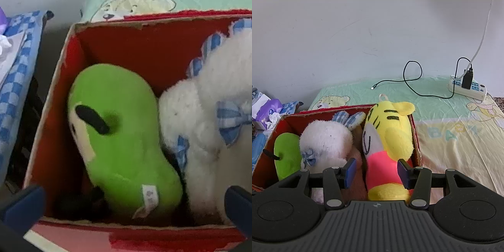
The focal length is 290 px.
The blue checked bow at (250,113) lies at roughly 0.150 m from the camera.
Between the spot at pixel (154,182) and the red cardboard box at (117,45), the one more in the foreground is the spot at pixel (154,182).
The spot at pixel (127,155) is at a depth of 0.198 m.
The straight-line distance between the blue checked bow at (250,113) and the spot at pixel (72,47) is 0.176 m.
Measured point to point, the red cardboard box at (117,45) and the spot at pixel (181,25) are 0.067 m apart.
